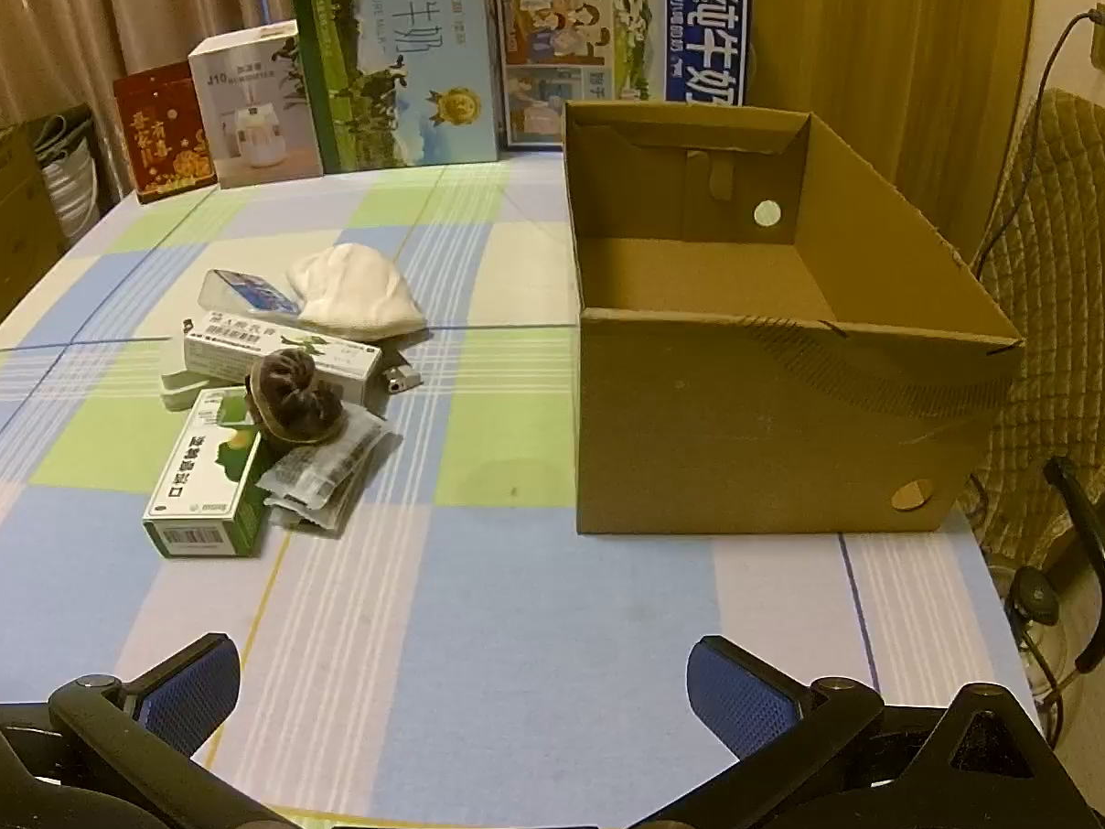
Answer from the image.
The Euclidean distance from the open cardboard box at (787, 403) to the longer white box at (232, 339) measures 33.0 centimeters.
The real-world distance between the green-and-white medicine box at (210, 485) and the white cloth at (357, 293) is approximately 19.1 centimeters.
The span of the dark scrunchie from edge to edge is 5.9 centimeters.
